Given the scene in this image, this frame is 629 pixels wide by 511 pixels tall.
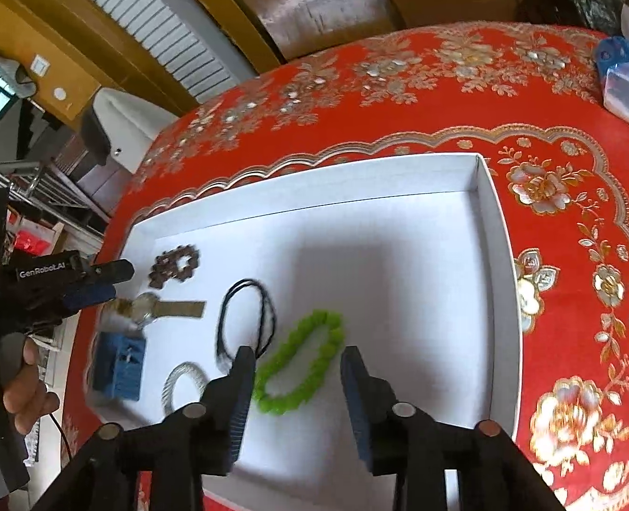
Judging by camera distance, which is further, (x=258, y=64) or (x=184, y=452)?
(x=258, y=64)

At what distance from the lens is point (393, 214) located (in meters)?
0.190

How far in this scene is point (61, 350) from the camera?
75.60 inches

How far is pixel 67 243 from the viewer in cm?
205.6

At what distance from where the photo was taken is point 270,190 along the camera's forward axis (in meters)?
0.217

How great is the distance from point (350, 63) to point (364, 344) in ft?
1.116

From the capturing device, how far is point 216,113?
41.1 centimetres

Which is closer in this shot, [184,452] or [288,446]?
[184,452]

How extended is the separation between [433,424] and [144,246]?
326 mm

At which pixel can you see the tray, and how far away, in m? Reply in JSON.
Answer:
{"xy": [499, 277], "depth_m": 0.132}

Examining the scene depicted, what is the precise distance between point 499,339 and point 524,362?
2.3 centimetres

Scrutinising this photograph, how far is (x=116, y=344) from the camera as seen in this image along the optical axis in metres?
0.225

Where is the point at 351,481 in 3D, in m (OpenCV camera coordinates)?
(0.023, 0.121, 0.123)

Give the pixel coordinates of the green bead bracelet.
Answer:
(299, 367)

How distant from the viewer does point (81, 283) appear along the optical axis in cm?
15.9

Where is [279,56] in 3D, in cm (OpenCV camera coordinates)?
(-9.9, -65.2, 78.4)

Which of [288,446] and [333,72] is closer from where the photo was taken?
[288,446]

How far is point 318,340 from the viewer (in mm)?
169

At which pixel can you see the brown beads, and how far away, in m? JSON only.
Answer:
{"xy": [174, 264], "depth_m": 0.260}

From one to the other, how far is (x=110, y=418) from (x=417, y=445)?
26.5 centimetres
